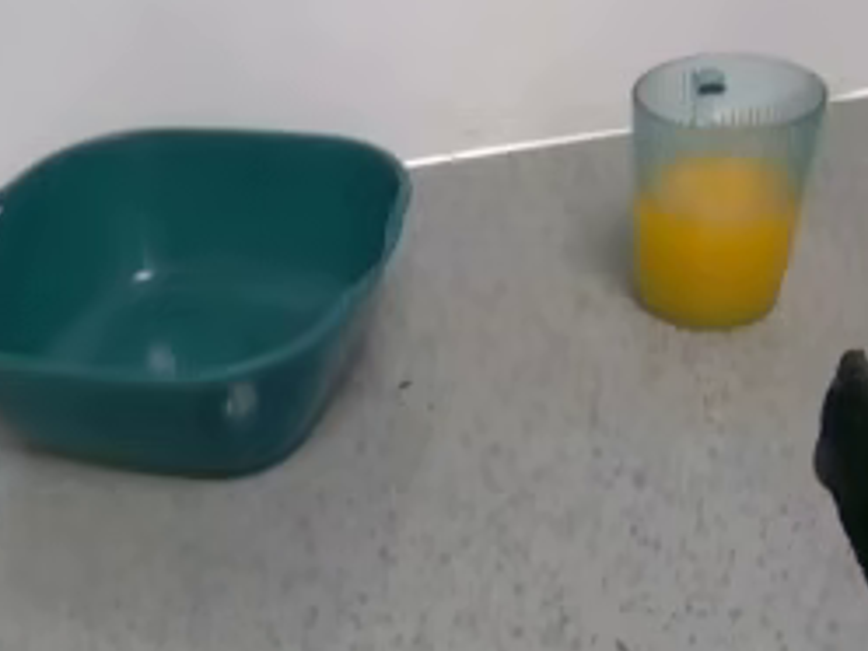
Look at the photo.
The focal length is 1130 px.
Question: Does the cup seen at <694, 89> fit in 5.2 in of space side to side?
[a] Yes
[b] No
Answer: [a]

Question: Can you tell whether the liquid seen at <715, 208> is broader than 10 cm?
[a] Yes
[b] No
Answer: [b]

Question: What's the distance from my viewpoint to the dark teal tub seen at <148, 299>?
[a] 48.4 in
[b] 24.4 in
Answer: [b]

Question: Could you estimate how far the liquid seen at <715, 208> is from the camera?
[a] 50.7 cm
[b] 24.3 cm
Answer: [a]

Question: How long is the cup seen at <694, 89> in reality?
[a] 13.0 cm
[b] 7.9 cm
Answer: [a]

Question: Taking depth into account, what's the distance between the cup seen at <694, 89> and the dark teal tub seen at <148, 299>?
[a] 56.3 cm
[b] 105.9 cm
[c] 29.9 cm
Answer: [c]

